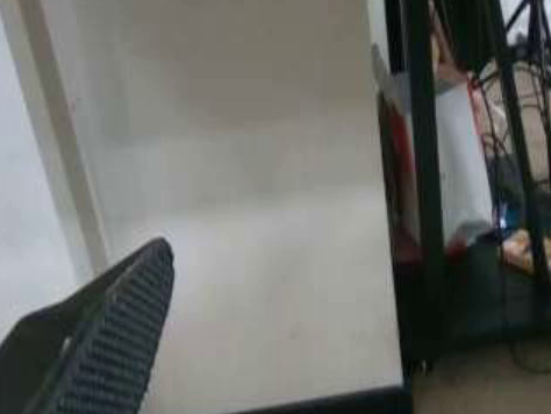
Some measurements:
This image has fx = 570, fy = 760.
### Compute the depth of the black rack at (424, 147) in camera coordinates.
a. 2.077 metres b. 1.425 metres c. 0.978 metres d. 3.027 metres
c.

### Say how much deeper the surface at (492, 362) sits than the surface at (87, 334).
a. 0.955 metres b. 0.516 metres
a.

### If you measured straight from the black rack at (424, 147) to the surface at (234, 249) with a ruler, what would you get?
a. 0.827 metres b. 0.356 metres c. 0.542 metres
b.

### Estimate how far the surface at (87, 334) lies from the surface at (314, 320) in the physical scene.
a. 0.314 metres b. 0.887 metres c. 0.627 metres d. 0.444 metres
b.

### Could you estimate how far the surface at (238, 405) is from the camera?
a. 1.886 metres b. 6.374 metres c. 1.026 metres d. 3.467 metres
c.

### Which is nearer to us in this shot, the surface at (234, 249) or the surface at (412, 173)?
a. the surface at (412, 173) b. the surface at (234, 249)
b.

